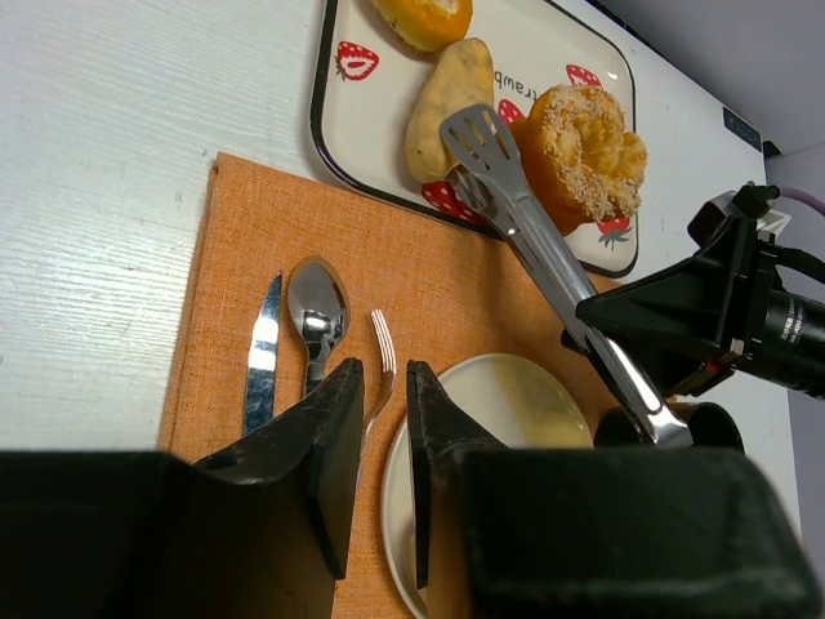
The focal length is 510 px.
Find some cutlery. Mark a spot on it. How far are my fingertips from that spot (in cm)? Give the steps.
Where the fingertips would meet: pixel (384, 371), depth: about 14.9 cm
Cutlery: pixel (316, 297), depth: about 32.2 cm
Ahead = object depth - fingertip depth = 32.2 - 14.9 = 17.3 cm
Right of the fingertips: about -4.9 cm
Down from the fingertips: about -2.8 cm
Distance = sqrt(ahead^2 + right^2 + down^2) = sqrt(17.3^2 + (-4.9)^2 + (-2.8)^2) = 18.2 cm
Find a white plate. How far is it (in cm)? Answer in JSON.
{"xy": [505, 392], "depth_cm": 39.4}
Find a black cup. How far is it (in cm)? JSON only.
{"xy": [712, 426], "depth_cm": 41.6}
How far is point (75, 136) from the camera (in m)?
0.272
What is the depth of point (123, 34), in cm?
29.2
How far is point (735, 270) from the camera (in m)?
0.284
